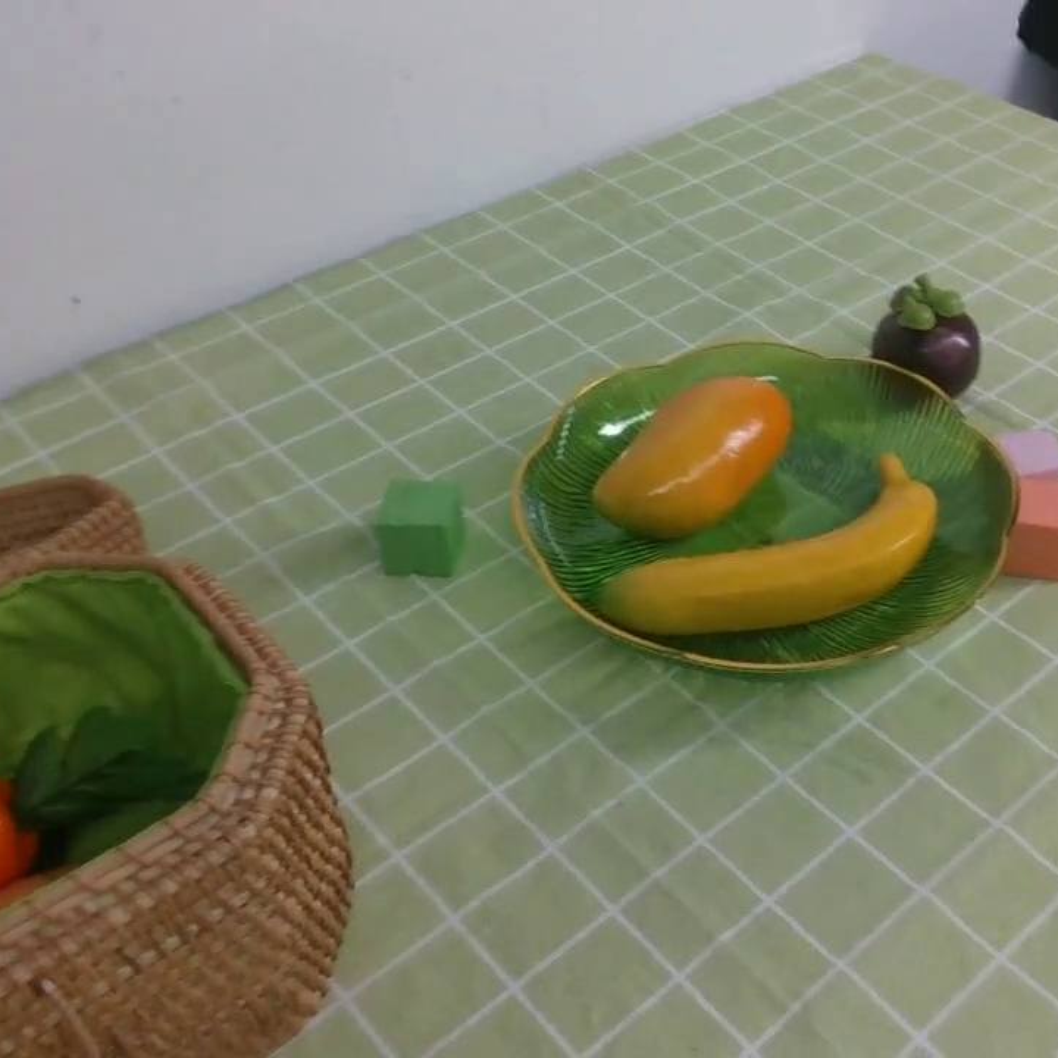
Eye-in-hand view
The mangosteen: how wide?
5.7 cm or so.

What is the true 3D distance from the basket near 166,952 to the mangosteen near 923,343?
Around 48.9 cm.

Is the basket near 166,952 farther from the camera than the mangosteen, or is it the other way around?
It's the mangosteen.

